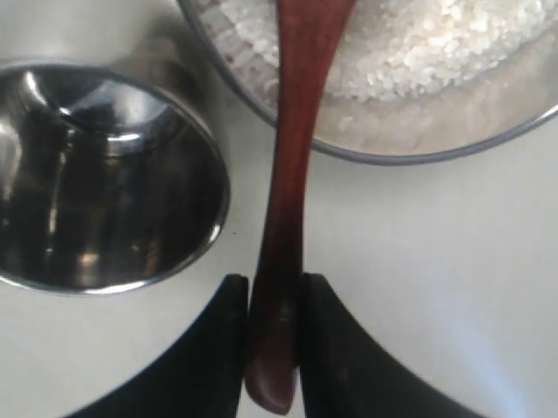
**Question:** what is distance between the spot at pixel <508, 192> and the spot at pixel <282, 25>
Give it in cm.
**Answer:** 19.5 centimetres

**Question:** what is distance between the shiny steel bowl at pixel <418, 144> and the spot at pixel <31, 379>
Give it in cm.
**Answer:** 26.4 centimetres

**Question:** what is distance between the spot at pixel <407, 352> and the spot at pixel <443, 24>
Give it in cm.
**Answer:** 27.0 centimetres

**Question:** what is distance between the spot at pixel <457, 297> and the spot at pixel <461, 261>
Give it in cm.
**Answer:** 3.8 centimetres

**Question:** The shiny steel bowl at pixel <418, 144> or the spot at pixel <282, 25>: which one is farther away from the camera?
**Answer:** The shiny steel bowl at pixel <418, 144>

